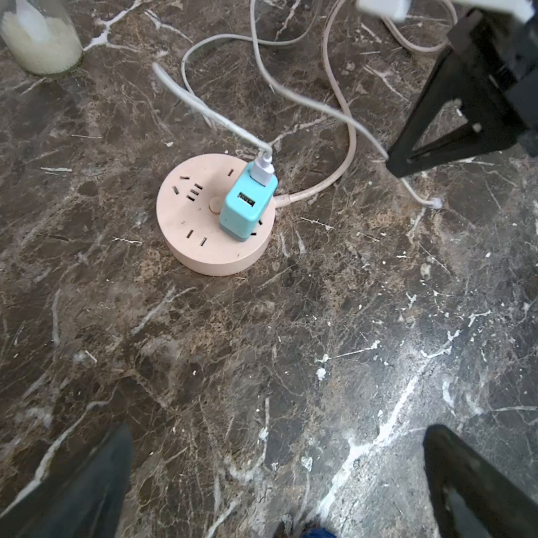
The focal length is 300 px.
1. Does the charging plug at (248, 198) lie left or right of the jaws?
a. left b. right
a
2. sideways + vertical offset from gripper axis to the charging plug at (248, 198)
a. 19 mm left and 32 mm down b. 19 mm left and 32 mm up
b
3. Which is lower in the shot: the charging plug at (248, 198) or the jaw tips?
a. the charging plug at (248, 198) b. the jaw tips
b
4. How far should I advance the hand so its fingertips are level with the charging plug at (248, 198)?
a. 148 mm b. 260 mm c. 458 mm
a
